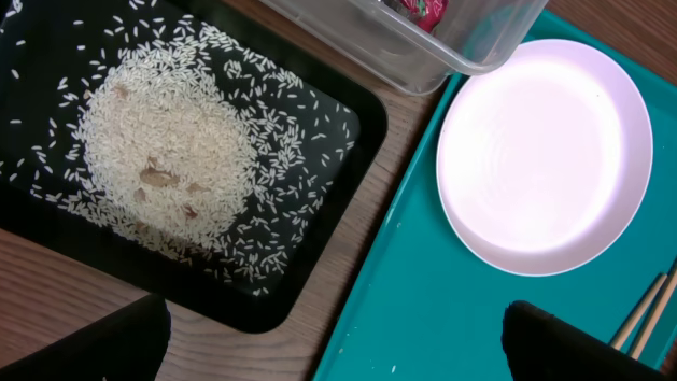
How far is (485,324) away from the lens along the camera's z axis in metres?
0.309

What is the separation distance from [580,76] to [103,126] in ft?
1.194

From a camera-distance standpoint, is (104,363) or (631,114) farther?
(631,114)

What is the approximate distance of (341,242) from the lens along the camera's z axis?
285 millimetres

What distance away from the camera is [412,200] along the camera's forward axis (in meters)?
0.286

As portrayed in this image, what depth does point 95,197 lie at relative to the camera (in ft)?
0.824

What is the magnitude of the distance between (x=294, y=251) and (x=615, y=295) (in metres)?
0.301

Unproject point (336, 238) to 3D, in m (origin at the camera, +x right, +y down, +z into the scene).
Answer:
(-0.002, 0.039, 0.284)

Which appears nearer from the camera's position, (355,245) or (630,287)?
(355,245)

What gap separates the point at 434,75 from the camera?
27.1cm

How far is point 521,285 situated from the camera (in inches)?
12.17

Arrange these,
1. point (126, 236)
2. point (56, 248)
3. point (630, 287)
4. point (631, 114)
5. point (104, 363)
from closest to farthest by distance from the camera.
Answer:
point (104, 363) → point (56, 248) → point (126, 236) → point (631, 114) → point (630, 287)

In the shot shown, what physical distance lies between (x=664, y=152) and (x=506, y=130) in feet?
0.526

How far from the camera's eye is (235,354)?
28.5cm

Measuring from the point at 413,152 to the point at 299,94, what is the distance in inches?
4.00

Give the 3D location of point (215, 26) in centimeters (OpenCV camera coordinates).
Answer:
(-8.8, -11.7, 24.8)

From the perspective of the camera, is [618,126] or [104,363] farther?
[618,126]

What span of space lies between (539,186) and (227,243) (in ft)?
0.858

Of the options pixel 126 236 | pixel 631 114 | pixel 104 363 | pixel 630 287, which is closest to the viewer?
pixel 104 363

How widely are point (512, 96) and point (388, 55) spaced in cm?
10.8

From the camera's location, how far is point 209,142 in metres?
0.257

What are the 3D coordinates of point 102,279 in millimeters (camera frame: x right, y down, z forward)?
(-179, 67, 262)

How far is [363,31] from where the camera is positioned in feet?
0.847
